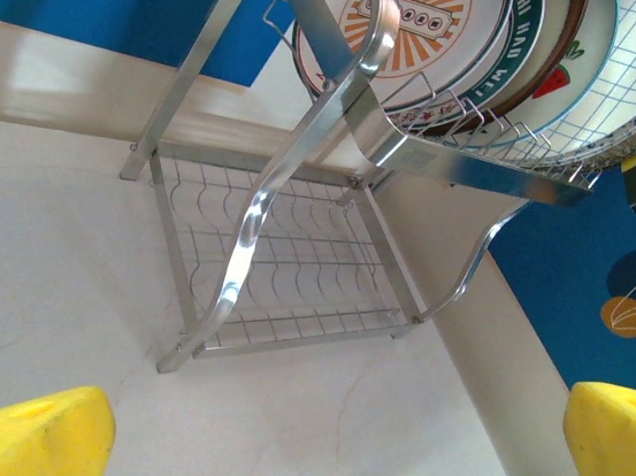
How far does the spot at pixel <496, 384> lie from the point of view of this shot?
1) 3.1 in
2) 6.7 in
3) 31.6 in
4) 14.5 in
3
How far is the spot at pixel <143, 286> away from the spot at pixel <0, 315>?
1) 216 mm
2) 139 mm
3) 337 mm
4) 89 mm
2
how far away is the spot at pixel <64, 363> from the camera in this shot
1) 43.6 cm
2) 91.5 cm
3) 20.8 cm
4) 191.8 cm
1
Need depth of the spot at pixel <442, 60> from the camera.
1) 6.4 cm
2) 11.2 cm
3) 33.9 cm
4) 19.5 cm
3
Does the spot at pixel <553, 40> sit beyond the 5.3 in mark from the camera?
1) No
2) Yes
2
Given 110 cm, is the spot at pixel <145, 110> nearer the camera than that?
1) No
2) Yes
2
